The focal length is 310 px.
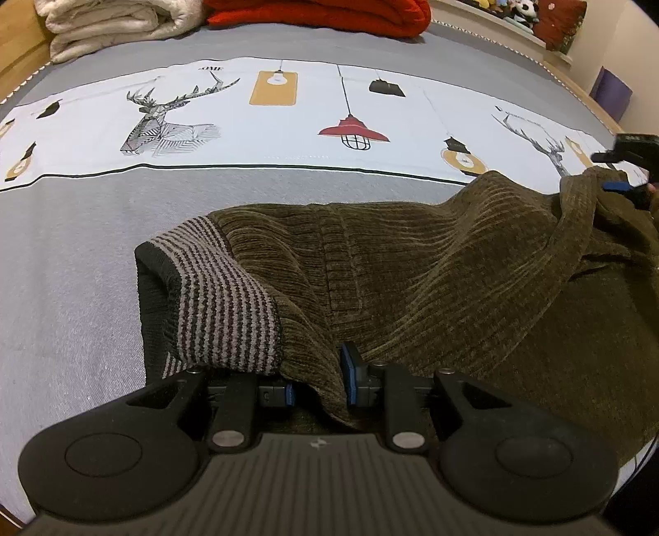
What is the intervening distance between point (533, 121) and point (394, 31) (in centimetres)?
42.1

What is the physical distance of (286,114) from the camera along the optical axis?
0.33 metres

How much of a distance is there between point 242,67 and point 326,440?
1.725 feet

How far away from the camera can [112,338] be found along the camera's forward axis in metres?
0.17

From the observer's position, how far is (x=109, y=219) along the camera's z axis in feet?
0.73

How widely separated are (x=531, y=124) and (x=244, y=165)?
0.55 metres

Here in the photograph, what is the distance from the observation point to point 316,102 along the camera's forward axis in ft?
1.16

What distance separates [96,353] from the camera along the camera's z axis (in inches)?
6.45

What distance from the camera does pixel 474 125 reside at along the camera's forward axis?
1.260 feet

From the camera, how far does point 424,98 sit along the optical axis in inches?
16.03

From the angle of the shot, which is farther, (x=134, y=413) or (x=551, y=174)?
(x=551, y=174)

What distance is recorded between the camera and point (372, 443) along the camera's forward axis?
61 mm

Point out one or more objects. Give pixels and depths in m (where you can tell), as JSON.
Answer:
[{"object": "olive corduroy pants", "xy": [412, 280]}, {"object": "cream blanket", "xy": [103, 24]}, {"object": "bedsheet", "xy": [103, 256], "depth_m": 0.204}, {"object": "striped waistband", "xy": [224, 297]}]

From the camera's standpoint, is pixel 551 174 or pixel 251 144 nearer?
pixel 251 144

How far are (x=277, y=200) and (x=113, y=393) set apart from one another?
0.641 ft

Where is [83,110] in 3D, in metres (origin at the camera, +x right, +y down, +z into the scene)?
(-0.385, -0.271, 0.331)

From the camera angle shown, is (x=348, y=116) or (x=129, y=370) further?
(x=348, y=116)

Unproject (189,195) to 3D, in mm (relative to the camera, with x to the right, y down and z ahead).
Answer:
(-115, -71, 246)
